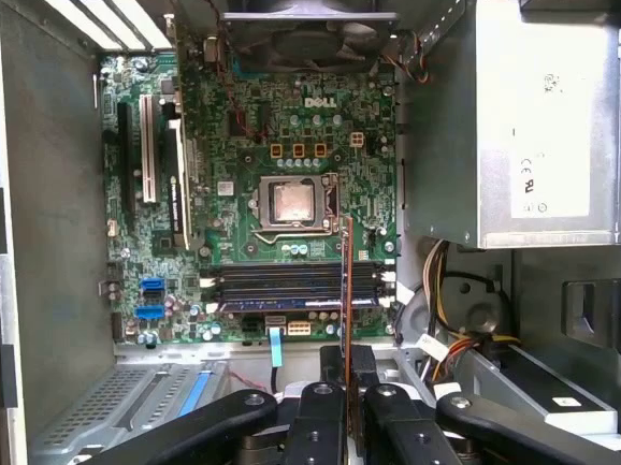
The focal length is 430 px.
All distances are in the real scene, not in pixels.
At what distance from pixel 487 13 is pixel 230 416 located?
0.22 meters

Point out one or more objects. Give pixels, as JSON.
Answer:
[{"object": "ram", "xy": [347, 280]}]

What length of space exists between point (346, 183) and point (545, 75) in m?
0.17

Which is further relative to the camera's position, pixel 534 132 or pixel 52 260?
pixel 52 260

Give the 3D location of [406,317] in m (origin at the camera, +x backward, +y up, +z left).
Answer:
(-0.383, -0.077, -0.087)

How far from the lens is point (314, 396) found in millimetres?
117

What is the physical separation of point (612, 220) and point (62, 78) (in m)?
0.36

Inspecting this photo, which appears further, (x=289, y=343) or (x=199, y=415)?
(x=289, y=343)

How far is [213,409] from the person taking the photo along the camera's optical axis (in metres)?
0.10

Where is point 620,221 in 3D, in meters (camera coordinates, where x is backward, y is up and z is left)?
(-0.224, 0.006, -0.166)

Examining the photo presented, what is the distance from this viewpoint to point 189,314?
1.198 ft

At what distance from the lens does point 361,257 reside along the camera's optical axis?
0.37 m

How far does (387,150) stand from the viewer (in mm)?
361

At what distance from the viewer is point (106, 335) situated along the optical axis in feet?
1.17

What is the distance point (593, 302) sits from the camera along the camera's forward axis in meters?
0.23

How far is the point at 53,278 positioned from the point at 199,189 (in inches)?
4.49

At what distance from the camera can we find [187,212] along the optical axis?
0.29m

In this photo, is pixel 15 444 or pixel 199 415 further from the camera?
pixel 15 444
